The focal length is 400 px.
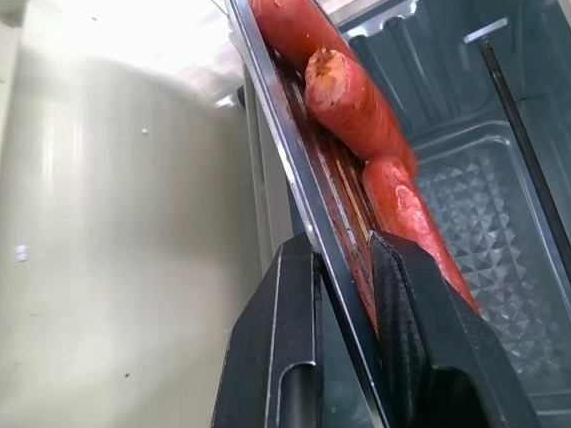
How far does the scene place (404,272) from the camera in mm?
73

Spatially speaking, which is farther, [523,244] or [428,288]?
[523,244]

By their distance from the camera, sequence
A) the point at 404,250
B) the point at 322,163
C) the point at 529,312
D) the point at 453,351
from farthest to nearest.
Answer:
the point at 529,312 → the point at 322,163 → the point at 404,250 → the point at 453,351

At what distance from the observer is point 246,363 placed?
0.06m

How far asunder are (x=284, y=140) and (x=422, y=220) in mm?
51

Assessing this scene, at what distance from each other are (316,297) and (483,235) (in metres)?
0.33

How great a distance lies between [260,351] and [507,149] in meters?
0.37

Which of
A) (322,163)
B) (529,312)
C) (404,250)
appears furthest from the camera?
(529,312)

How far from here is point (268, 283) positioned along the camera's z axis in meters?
0.07

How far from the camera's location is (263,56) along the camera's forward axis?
0.371ft

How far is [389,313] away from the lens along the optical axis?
0.07 m

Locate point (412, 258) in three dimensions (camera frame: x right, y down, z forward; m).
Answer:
(0.025, 0.009, 0.078)

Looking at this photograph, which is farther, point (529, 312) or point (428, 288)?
point (529, 312)

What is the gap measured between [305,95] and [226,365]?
0.280 feet

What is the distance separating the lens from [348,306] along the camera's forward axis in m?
0.08

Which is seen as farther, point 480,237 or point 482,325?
point 480,237

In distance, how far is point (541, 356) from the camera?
310 millimetres

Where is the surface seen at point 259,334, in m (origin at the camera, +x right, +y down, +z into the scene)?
(-0.004, 0.020, 0.064)

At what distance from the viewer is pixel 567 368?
301mm

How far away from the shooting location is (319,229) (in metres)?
0.09

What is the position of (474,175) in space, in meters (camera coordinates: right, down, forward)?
(0.178, -0.036, 0.372)

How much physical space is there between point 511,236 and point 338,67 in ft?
0.97
